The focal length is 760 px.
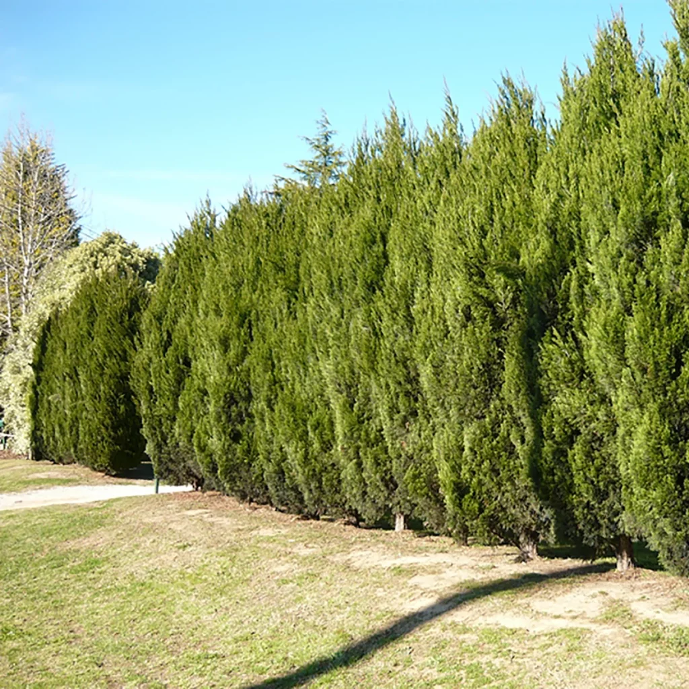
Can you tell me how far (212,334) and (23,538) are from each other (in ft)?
12.7

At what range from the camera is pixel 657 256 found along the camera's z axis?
575cm

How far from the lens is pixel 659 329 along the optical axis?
5.63m

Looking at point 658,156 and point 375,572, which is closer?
point 658,156

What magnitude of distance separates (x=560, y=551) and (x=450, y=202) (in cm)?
400

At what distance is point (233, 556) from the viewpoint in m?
8.23

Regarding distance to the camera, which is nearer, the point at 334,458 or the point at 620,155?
the point at 620,155

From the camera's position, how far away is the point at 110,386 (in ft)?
55.2

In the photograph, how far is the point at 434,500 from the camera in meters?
7.82

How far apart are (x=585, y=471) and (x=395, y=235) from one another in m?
3.30

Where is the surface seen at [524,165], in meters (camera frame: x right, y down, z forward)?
(1.69, -1.68, 7.09)

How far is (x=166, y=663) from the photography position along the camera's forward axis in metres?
5.84

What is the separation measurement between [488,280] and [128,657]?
4425 mm

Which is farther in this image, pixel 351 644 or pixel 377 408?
pixel 377 408

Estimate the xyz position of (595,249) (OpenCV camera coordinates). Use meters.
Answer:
(2.04, -0.77, 6.13)

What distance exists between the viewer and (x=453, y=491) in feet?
23.3

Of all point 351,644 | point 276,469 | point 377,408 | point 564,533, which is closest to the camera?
point 351,644

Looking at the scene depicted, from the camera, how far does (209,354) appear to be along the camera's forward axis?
447 inches

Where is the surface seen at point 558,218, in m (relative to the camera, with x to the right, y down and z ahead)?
(1.86, -1.10, 6.60)

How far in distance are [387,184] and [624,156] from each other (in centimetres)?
332

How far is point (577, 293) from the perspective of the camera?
21.0 feet

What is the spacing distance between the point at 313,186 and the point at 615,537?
6.39 metres

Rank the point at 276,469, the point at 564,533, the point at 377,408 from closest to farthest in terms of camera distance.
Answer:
the point at 564,533, the point at 377,408, the point at 276,469
